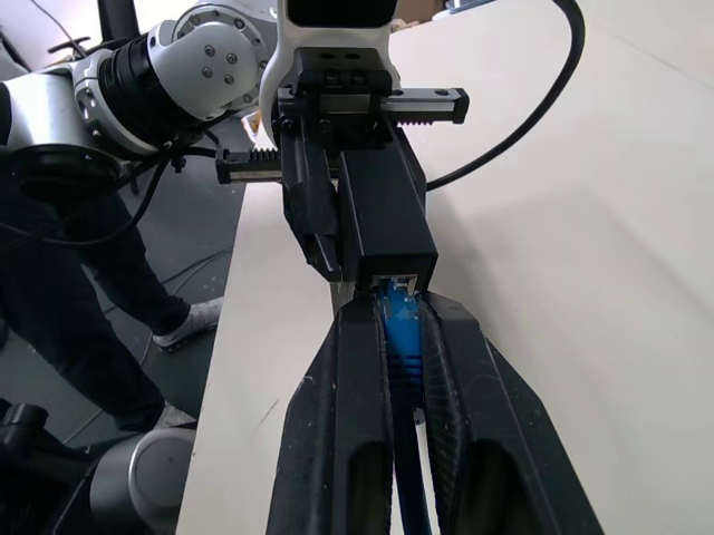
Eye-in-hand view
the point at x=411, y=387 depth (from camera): 3.3in
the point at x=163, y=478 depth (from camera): 13.4in
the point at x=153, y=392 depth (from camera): 39.0in
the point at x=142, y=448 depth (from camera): 13.8in
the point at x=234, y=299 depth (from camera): 12.5in
